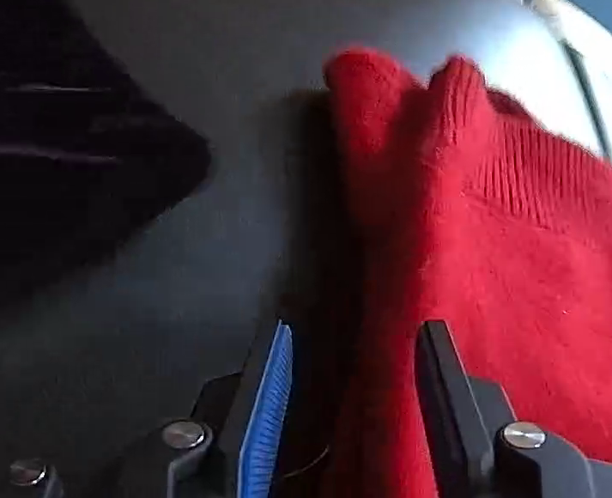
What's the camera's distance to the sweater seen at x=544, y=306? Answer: 17 centimeters
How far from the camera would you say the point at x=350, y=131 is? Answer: 19 centimeters
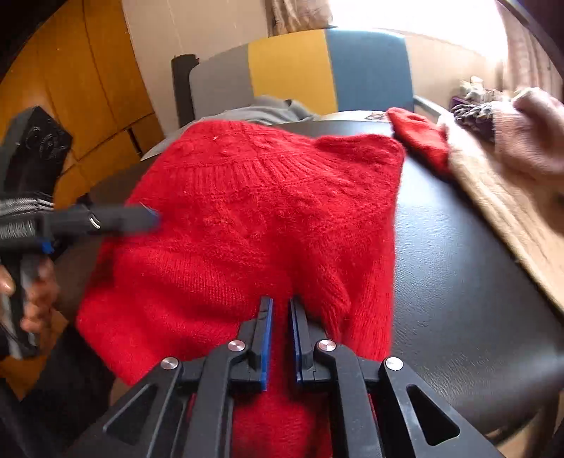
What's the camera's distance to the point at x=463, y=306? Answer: 13 centimeters
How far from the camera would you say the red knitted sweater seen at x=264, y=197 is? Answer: 14 centimeters
